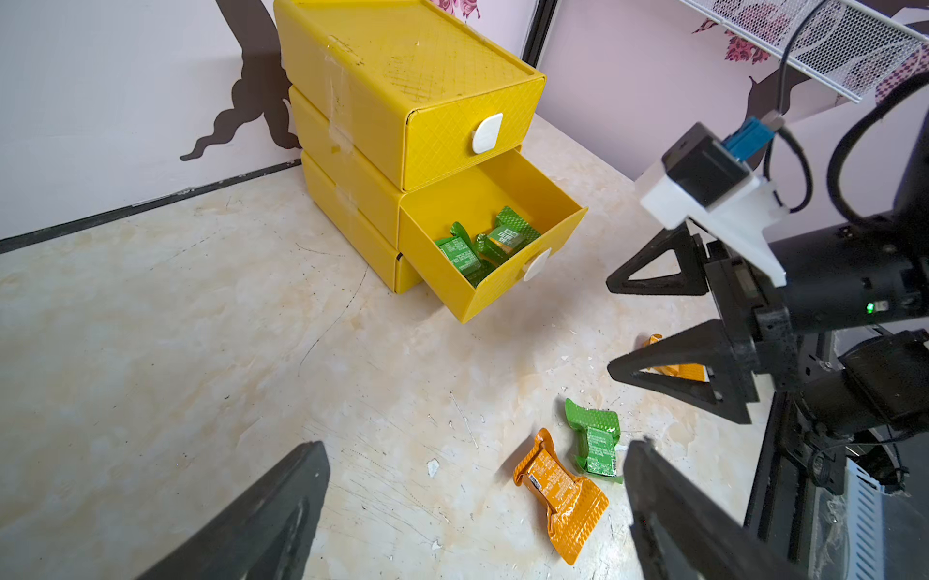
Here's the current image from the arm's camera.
The fingertips will meet the orange packet @ 572,498 after a gripper-frame move of 9.7 cm to the right, 22.0 cm down and 12.0 cm forward.
Aligning the TCP with the yellow drawer @ 382,256 requires a shift to the left.
The approach depth from the fingertips to the yellow drawer @ 382,256 is about 27.4 cm.
